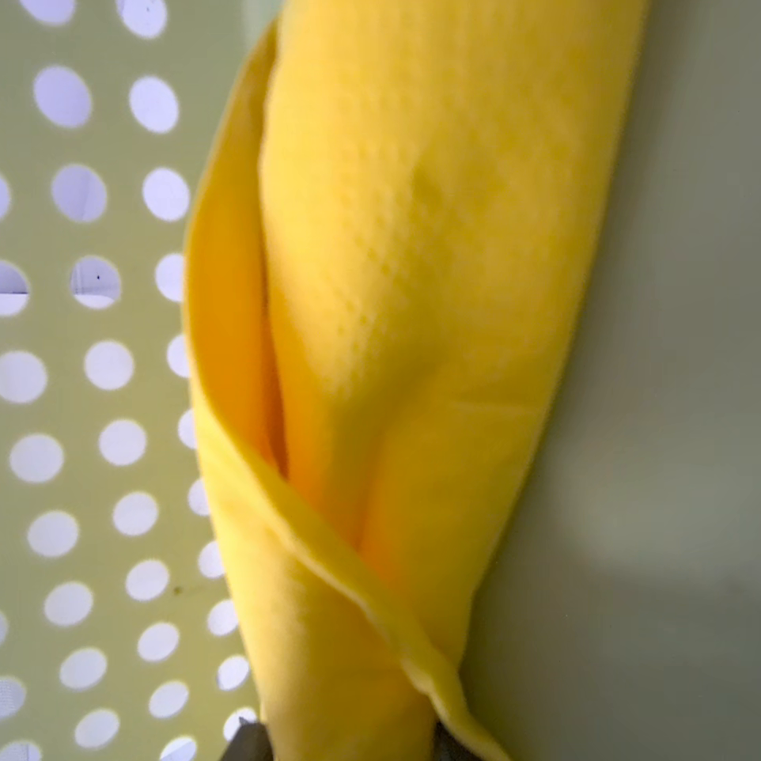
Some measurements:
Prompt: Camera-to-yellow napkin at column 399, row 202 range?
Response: 5.6 cm.

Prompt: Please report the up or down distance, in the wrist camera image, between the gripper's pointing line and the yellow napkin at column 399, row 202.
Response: Up: 8.3 cm.

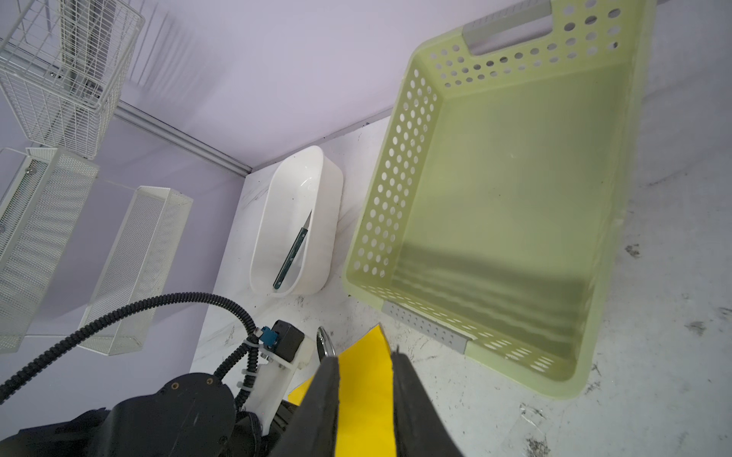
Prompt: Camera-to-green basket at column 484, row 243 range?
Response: 27.6 cm.

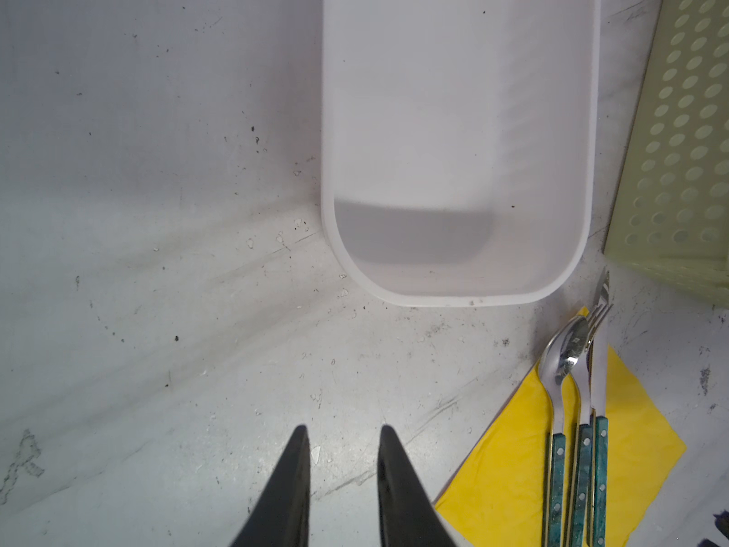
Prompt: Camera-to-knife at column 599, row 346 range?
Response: 27.8 cm.

